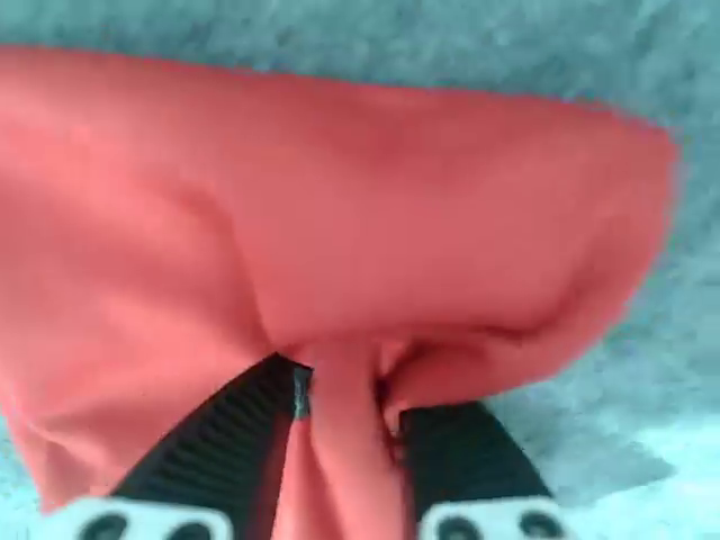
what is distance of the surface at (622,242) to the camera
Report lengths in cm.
9.9
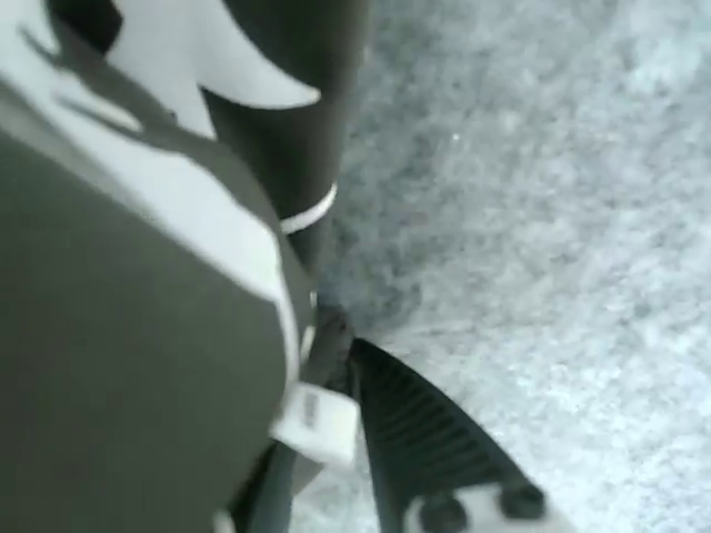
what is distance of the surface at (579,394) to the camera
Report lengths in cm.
13.9
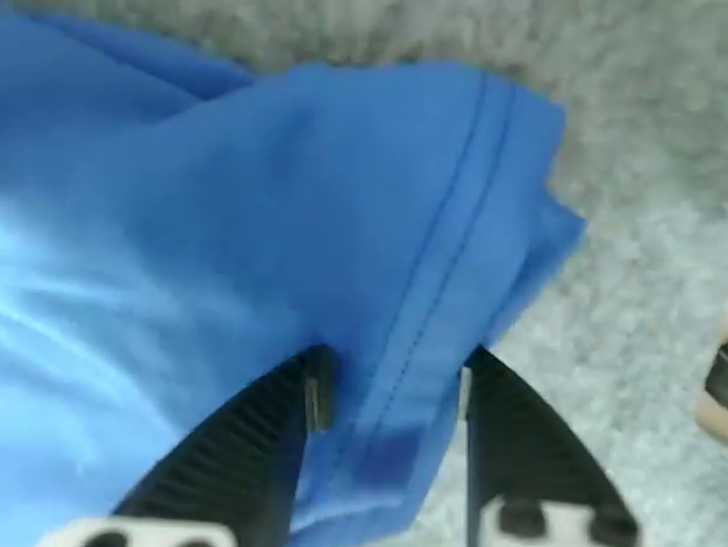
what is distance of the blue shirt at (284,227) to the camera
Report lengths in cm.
10.3
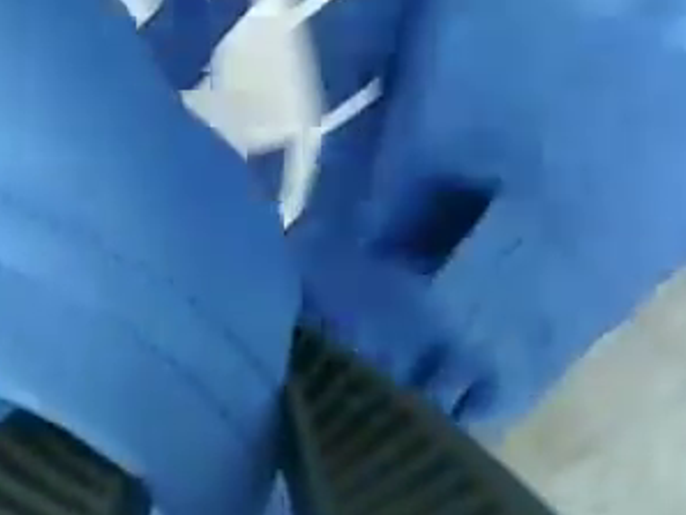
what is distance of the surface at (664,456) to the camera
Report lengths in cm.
22.8
